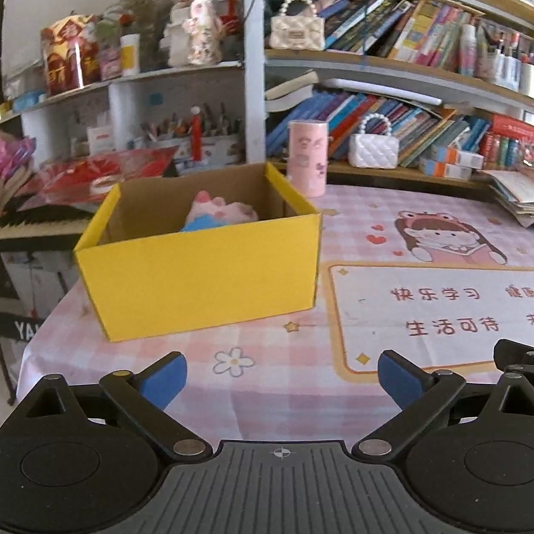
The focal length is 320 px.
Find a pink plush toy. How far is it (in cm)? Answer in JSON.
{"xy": [231, 213], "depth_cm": 43.8}
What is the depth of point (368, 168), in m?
0.745
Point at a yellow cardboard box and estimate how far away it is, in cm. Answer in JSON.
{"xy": [153, 278], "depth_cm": 27.5}
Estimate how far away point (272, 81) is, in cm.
82.6
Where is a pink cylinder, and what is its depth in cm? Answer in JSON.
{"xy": [307, 160], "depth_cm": 62.1}
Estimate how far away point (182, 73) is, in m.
0.851
